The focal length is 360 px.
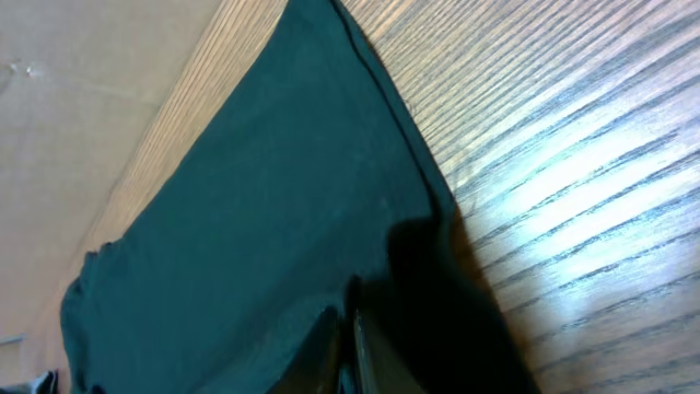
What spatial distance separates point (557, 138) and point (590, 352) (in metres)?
0.077

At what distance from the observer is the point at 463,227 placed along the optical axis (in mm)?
154

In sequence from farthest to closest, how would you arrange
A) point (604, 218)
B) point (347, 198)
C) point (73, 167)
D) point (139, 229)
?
point (73, 167)
point (139, 229)
point (347, 198)
point (604, 218)

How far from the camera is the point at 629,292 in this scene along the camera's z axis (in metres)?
0.115

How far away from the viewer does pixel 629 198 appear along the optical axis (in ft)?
0.383

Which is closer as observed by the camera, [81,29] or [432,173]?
[432,173]

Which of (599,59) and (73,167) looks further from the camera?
(73,167)

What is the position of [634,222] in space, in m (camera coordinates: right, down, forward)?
(0.095, 0.009, 0.115)

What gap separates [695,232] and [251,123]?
9.58 inches

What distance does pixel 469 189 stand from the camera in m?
0.153

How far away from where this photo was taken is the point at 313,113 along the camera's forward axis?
0.720 ft

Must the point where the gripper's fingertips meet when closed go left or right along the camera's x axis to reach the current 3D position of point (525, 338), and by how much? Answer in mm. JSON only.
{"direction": "right", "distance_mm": 68}

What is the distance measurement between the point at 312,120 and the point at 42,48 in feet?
0.873

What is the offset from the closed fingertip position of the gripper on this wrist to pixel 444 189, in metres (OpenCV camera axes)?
(0.044, -0.037, 0.065)

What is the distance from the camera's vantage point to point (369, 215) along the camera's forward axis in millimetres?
184

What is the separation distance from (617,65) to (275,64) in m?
0.197

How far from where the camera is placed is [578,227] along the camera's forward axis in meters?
0.126

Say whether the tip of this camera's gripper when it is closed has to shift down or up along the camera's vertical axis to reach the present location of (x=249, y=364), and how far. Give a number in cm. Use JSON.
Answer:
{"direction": "down", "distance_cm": 8.2}

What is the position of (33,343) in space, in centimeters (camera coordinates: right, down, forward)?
(-67.0, 31.6, 75.2)

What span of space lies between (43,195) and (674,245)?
59.6 cm

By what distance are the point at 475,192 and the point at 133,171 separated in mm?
421

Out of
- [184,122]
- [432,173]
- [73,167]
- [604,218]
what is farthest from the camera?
[73,167]

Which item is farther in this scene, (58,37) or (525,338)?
(58,37)

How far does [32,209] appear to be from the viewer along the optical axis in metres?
0.465

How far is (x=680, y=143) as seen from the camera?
0.110 m

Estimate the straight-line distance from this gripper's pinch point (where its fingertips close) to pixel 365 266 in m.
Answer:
0.089

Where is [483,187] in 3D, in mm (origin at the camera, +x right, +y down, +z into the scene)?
(58, -3, 149)
